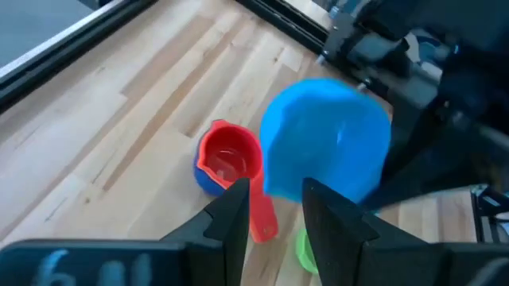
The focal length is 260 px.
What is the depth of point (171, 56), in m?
0.405
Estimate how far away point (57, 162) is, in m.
0.279
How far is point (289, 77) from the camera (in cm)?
49.1
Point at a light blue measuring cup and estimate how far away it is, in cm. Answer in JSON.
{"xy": [326, 139], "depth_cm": 14.1}
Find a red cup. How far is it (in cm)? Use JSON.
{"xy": [229, 157], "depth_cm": 34.3}
